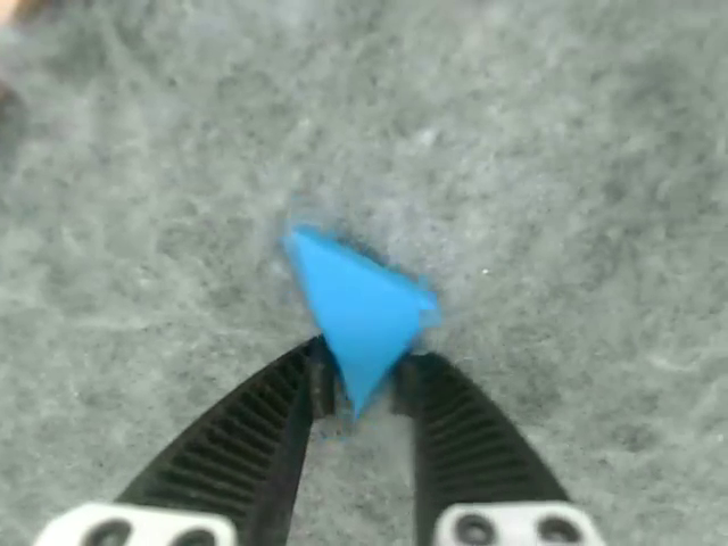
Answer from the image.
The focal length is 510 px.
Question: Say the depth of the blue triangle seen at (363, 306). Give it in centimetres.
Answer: In camera coordinates, the blue triangle seen at (363, 306) has a depth of 10.4 centimetres.

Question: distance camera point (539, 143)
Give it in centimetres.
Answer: In this image, the depth of point (539, 143) is roughly 10.1 centimetres.

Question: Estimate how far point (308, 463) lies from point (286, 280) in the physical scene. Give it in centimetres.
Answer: The segment joining point (286, 280) and point (308, 463) has a length of 5.1 centimetres.

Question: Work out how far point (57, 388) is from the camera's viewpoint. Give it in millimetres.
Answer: Point (57, 388) has a depth from the camera of 115 millimetres.

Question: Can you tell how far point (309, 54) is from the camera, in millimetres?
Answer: The distance between the lens and point (309, 54) is 91 millimetres.

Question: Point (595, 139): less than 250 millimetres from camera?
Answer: Yes.

